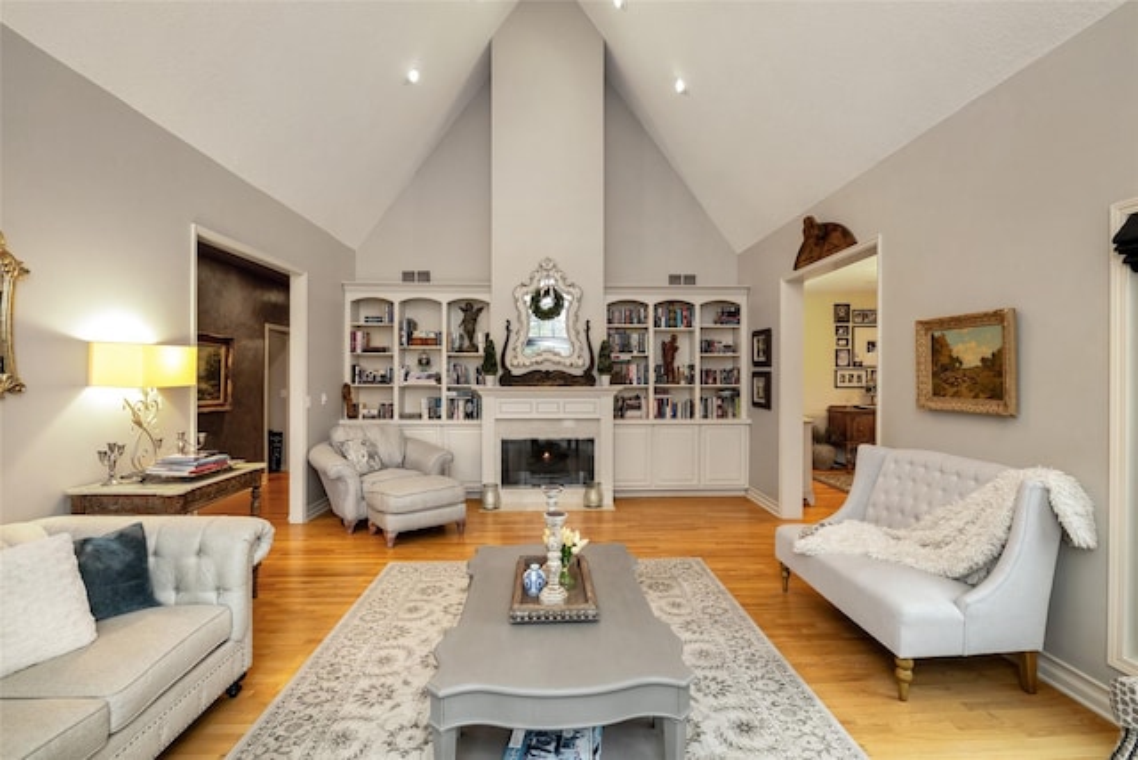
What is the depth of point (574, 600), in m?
2.109
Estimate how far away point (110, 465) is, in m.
2.818
